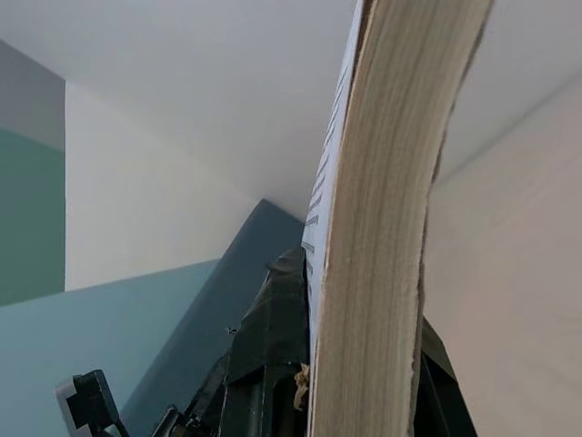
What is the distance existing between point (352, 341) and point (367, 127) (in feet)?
0.12

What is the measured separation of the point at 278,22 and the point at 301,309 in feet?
3.00

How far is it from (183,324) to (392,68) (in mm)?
1110

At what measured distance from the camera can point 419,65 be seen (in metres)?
0.06

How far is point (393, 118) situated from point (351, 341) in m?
0.04

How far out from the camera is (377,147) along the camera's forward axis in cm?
6.4

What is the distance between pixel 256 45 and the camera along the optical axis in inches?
35.93

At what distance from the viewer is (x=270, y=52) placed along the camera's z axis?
914 millimetres

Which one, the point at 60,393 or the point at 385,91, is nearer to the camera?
the point at 385,91

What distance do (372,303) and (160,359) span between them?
108.3cm

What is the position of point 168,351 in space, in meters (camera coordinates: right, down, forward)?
(-0.333, 0.372, 1.004)

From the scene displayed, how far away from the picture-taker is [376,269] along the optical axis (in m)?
0.06

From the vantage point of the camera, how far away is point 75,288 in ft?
3.53

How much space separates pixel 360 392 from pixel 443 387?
0.062 feet

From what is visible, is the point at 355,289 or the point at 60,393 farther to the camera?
the point at 60,393

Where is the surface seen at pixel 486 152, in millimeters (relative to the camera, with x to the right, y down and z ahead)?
(497, -159, 934)

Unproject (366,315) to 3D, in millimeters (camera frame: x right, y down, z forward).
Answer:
(13, 17, 64)

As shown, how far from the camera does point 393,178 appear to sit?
6.5 centimetres

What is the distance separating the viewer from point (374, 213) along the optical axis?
2.55 inches

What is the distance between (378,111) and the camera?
6.3 cm

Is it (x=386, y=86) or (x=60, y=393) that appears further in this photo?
(x=60, y=393)
